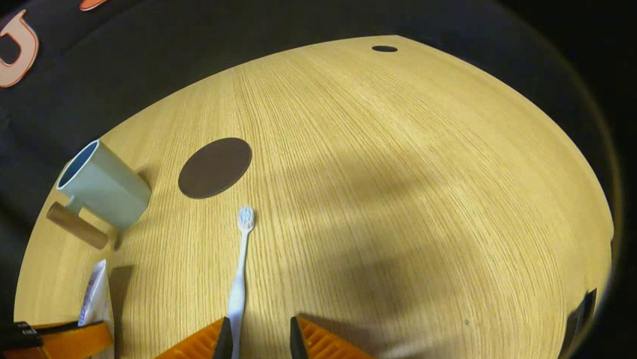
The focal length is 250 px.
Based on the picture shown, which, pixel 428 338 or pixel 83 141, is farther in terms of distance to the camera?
pixel 83 141

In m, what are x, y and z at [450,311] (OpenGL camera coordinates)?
(0.091, -0.085, -0.113)

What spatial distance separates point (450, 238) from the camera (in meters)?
0.15

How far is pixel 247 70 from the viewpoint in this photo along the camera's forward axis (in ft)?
1.42

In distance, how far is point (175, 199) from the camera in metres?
0.22

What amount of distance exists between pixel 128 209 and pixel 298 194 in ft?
0.60

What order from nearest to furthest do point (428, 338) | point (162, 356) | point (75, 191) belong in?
1. point (162, 356)
2. point (428, 338)
3. point (75, 191)

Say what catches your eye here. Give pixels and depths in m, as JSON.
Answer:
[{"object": "coaster", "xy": [215, 168], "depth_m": 0.234}, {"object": "cup", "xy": [104, 182], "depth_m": 0.167}, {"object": "white toothbrush", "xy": [238, 295], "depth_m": 0.135}]

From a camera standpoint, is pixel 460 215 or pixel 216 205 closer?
pixel 460 215

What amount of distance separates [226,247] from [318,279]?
7.8cm

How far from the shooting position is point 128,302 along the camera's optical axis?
13.9 cm

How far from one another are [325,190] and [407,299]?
11.1 cm

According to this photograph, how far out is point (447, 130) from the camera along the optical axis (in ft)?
0.72

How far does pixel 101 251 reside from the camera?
18.5 centimetres

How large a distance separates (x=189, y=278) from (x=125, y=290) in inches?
3.28

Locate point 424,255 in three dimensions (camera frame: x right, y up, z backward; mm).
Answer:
(74, -52, -143)

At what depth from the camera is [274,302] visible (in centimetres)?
13.5

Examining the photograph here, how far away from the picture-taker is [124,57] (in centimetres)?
33.3
